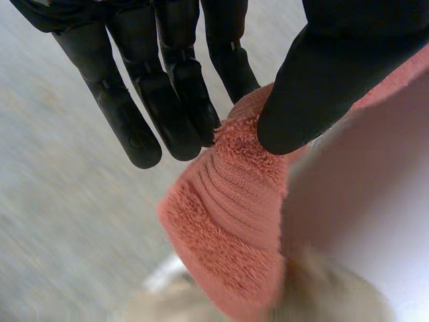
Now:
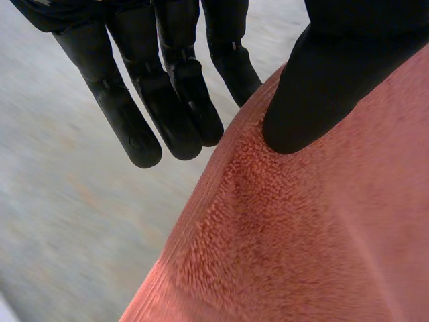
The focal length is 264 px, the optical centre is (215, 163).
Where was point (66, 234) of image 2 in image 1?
out of view
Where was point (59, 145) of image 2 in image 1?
out of view
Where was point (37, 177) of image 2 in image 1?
out of view
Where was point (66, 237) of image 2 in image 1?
out of view
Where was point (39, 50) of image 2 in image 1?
out of view
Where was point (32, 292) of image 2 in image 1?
out of view
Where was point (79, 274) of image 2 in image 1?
out of view
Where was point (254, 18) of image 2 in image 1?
out of view
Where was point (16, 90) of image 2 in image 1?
out of view
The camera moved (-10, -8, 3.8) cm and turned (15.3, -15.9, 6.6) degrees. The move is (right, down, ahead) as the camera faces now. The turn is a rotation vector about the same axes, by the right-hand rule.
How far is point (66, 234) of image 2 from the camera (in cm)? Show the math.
In image 1: out of view, so can't triangulate
Depth by eye ≈ 52.3 cm
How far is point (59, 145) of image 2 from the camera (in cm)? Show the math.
In image 1: out of view, so can't triangulate
Depth by eye ≈ 58.1 cm
